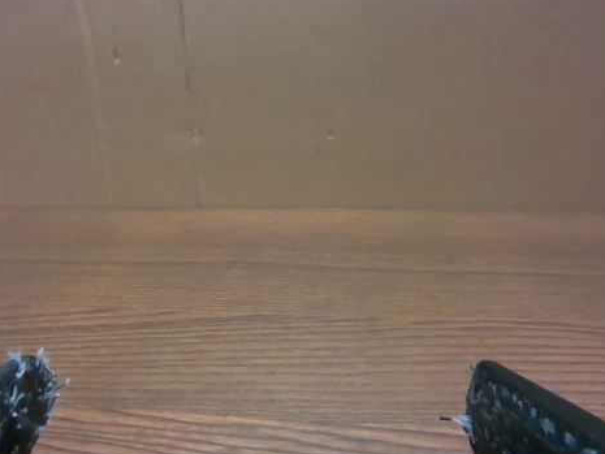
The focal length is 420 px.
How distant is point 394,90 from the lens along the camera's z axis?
56.9cm

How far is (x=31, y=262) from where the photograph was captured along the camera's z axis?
1.622 ft

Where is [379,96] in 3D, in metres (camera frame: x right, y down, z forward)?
(0.101, -0.173, 0.573)

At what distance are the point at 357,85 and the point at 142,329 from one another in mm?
404

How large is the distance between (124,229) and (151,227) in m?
0.039

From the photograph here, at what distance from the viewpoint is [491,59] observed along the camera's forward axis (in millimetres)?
551

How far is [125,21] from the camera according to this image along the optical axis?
1.754ft

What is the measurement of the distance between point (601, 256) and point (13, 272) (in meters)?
0.684

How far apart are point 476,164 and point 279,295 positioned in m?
0.356

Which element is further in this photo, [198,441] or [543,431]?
[198,441]

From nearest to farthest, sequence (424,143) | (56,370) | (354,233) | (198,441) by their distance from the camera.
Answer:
1. (198,441)
2. (56,370)
3. (354,233)
4. (424,143)

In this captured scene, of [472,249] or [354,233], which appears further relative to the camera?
[354,233]

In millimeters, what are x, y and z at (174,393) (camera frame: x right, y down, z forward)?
(-99, 129, 319)

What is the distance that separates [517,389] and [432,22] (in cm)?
54.6

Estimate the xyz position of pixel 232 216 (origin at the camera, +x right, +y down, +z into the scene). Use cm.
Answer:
(-10.4, -1.5, 61.2)

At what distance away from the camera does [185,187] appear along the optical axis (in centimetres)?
63.3

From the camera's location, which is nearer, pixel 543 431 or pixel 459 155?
pixel 543 431

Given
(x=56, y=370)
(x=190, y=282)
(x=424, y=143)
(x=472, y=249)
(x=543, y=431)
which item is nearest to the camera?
(x=543, y=431)

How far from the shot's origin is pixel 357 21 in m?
0.534

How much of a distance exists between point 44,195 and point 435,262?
590mm

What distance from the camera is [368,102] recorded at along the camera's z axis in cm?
57.6

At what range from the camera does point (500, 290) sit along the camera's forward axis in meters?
0.448

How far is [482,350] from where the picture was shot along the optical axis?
14.50 inches
